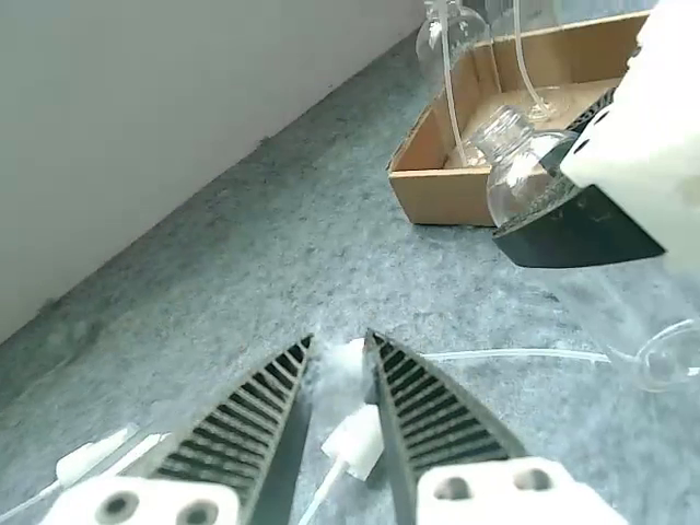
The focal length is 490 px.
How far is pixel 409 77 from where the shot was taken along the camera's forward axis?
460 millimetres

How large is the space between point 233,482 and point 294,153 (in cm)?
38.8

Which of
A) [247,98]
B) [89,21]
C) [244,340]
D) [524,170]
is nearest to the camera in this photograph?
[524,170]

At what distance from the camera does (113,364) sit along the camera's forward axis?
340 millimetres

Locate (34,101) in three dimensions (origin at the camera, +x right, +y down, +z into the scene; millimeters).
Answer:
(-237, -120, 372)

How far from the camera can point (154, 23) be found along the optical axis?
39.6 centimetres

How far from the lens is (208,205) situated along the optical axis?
0.442 metres

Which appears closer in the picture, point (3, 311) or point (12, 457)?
point (12, 457)

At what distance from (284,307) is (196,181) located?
0.709ft

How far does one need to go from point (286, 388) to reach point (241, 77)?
40.3 centimetres

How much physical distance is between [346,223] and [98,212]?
23.2 centimetres

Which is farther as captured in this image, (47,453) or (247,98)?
(247,98)

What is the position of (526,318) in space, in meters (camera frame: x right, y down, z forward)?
(0.083, 0.027, 0.233)

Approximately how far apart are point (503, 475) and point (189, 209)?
0.420 m

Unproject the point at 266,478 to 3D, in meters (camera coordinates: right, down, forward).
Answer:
(-0.014, 0.037, 0.085)

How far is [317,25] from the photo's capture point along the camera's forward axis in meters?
0.471

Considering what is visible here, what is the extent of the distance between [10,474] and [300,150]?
318 mm

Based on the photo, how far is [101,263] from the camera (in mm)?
447

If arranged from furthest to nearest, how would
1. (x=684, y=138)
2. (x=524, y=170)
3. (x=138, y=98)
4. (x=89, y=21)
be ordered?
(x=138, y=98)
(x=89, y=21)
(x=524, y=170)
(x=684, y=138)

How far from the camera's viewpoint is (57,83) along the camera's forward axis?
0.375m

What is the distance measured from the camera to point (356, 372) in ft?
0.382

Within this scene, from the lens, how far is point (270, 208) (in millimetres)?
397
